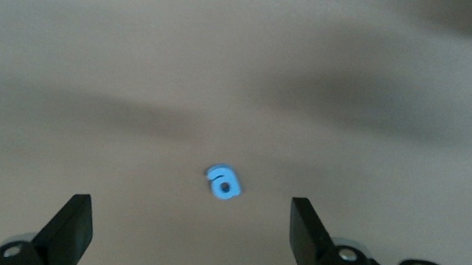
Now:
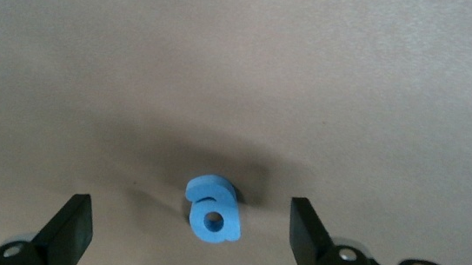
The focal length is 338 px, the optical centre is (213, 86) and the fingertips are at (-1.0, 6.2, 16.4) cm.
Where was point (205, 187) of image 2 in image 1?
[217, 171]
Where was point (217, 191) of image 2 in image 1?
[225, 171]
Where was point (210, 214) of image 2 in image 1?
[222, 184]
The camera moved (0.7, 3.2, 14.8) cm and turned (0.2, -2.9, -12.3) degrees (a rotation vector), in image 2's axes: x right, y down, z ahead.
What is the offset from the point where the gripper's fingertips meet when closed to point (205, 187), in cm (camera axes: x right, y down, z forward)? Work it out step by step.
Same point in image 1: (217, 171)
Lens distortion: small
With the camera's turn undone = (217, 171) rotated by (-0.2, 2.9, 12.3) degrees = (216, 173)
Disparity in y = 173 - 187 = -14 px
Pixels from centre = 173 - 86 = 87 px
Depth = (focal length * move down - pixels from centre * move ahead) / disparity = (338 * 3.2 - 87 * 14.8) / (-14) = (1081.6 - 1287.6) / (-14) = -206 / (-14) = 14.7 cm
Right of the camera = (x - centre x) * depth / focal length = (205 - 213) * 14.7 / 338 = -0.3 cm
Down from the camera = (y - centre y) * depth / focal length = (187 - 86) * 14.7 / 338 = 4.4 cm
From the fingertips = (right, down, depth) - fingertips = (-0.3, 4.4, 14.7) - (-1.0, 6.2, 16.4) = (0.7, -1.8, -1.7) cm
Between the fingers? no
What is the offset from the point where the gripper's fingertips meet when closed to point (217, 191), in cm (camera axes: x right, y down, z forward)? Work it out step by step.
Same point in image 1: (225, 171)
Lens distortion: small
With the camera's turn undone = (225, 171) rotated by (-0.2, 2.9, 12.3) degrees = (223, 175)
Disparity in y = 175 - 191 = -16 px
Pixels from centre = 175 - 86 = 89 px
Depth = (focal length * move down - pixels from centre * move ahead) / disparity = (338 * 3.2 - 89 * 14.8) / (-16) = (1081.6 - 1317.2) / (-16) = -235.6 / (-16) = 14.7 cm
Right of the camera = (x - centre x) * depth / focal length = (217 - 213) * 14.7 / 338 = 0.2 cm
Down from the camera = (y - centre y) * depth / focal length = (191 - 86) * 14.7 / 338 = 4.6 cm
From the fingertips = (right, down, depth) - fingertips = (0.2, 4.6, 14.7) - (-1.0, 6.2, 16.4) = (1.2, -1.6, -1.7) cm
Between the fingers? maybe
